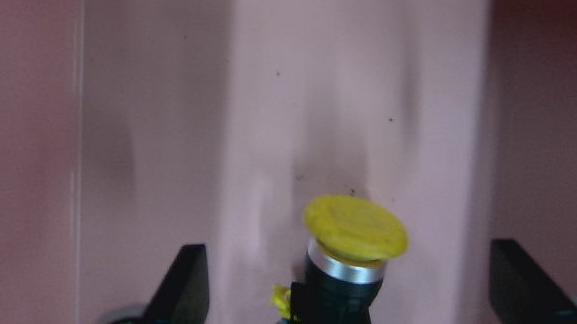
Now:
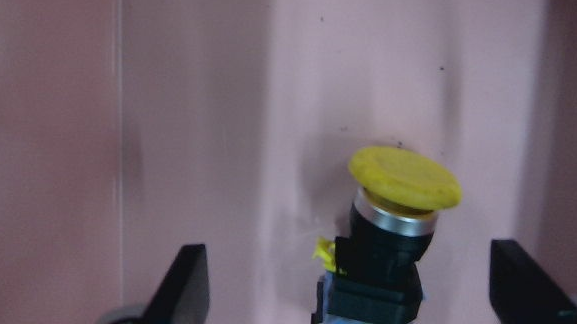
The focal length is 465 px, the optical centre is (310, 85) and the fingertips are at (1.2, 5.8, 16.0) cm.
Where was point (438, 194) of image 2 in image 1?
[385, 243]
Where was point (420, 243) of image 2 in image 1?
[370, 289]
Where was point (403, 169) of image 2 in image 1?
[353, 218]
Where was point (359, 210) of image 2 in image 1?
[312, 259]
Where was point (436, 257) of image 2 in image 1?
[388, 300]
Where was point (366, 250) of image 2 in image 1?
[319, 298]
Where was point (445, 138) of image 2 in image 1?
[395, 185]
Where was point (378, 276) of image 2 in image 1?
[331, 321]
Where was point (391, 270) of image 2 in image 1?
[343, 317]
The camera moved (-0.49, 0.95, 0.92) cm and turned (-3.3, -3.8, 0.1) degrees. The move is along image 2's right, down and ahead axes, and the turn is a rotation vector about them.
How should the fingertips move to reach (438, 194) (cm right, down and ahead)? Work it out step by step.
In image 1: (385, 243)
Lens distortion: small
Corrected for the turn = (385, 243) rotated by (3.3, 3.8, -0.1) degrees = (416, 215)
Parallax in x = 416 - 438 = -22 px
Pixels from centre = 416 - 310 = 106 px
Depth = (focal length * move right - pixels from centre * move ahead) / parallax = (465 * (-0.49) - 106 * 0.92) / (-22) = (-227.85 - 97.52) / (-22) = -325.37 / (-22) = 14.8 cm
Right of the camera = (x - centre x) * depth / focal length = (438 - 310) * 14.8 / 465 = 4.1 cm
Down from the camera = (y - centre y) * depth / focal length = (194 - 85) * 14.8 / 465 = 3.5 cm
From the fingertips = (right, down, depth) - fingertips = (4.1, 3.5, 14.8) - (1.2, 5.8, 16.0) = (2.9, -2.3, -1.2) cm
Would the fingertips close on that exact spot? no
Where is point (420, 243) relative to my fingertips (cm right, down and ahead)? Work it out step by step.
In image 1: (370, 289)
Lens distortion: small
Corrected for the turn = (370, 289) rotated by (3.3, 3.8, -0.1) degrees = (400, 260)
Parallax in x = 400 - 420 = -20 px
Pixels from centre = 400 - 310 = 90 px
Depth = (focal length * move right - pixels from centre * move ahead) / parallax = (465 * (-0.49) - 90 * 0.92) / (-20) = (-227.85 - 82.8) / (-20) = -310.65 / (-20) = 15.5 cm
Right of the camera = (x - centre x) * depth / focal length = (420 - 310) * 15.5 / 465 = 3.7 cm
Down from the camera = (y - centre y) * depth / focal length = (243 - 85) * 15.5 / 465 = 5.3 cm
From the fingertips = (right, down, depth) - fingertips = (3.7, 5.3, 15.5) - (1.2, 5.8, 16.0) = (2.5, -0.5, -0.5) cm
Would the fingertips close on that exact spot? maybe
